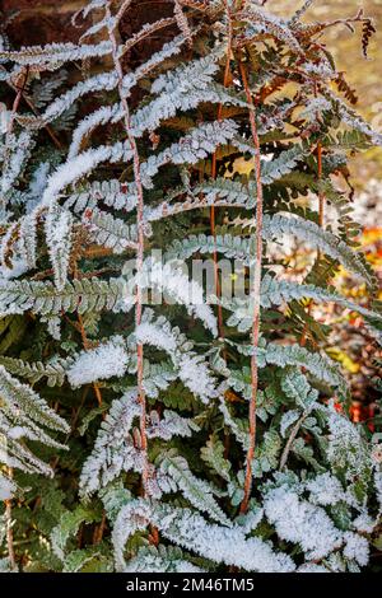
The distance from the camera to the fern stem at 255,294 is 0.90 m.
